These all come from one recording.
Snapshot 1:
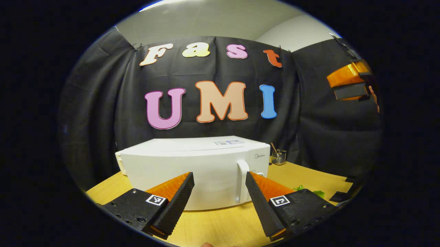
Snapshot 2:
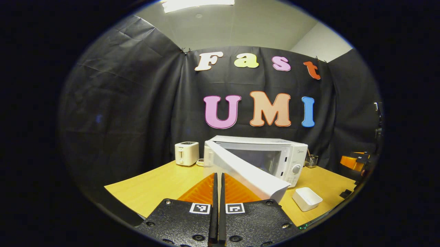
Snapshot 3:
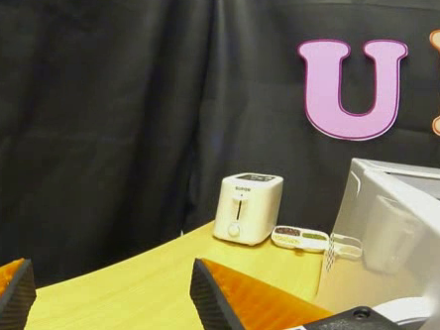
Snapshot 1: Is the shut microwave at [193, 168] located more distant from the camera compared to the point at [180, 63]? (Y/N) N
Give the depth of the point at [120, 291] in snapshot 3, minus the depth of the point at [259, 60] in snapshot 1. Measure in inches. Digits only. -13.5
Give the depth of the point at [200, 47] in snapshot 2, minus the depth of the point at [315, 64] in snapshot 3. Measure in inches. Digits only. 8.8
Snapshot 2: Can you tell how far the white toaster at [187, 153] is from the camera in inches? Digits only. 25.8
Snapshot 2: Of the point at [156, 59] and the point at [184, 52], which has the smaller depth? point at [156, 59]
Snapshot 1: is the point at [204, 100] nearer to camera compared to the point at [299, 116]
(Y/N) Y
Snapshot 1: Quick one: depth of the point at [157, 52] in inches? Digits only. 26.8
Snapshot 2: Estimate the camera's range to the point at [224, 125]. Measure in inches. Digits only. 32.8
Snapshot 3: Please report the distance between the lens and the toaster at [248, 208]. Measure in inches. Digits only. 27.3
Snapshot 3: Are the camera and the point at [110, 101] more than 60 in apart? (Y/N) N
